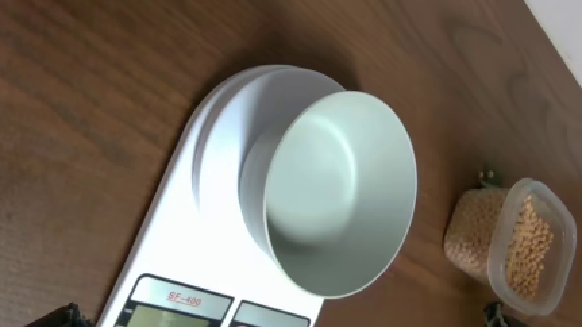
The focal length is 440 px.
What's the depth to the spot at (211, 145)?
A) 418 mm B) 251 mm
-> B)
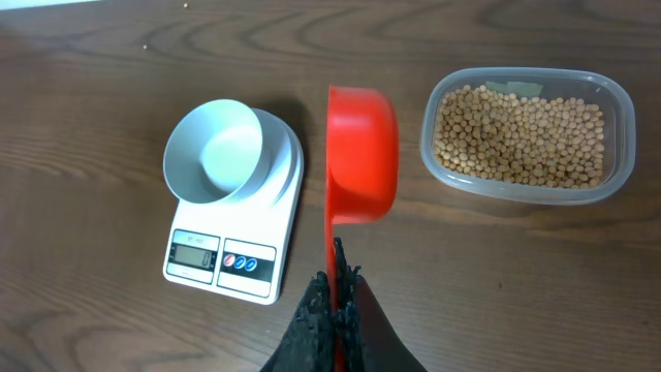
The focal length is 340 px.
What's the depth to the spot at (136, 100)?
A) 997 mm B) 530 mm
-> B)
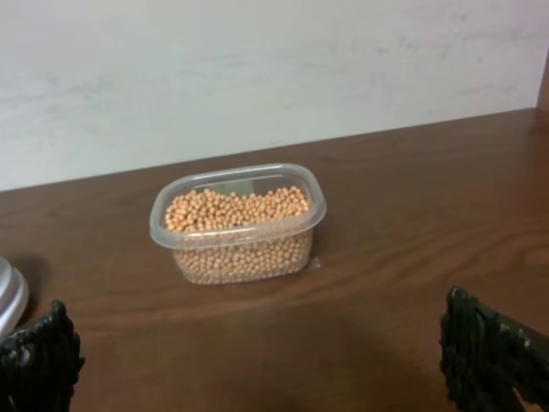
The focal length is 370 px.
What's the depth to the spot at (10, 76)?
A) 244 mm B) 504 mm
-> B)
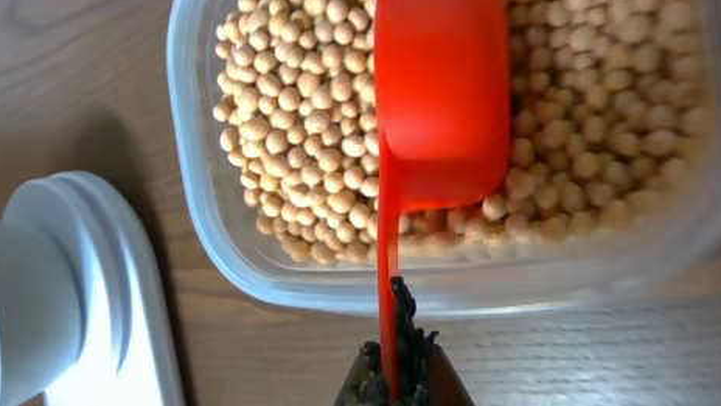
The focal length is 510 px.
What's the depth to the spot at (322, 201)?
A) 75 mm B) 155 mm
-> B)
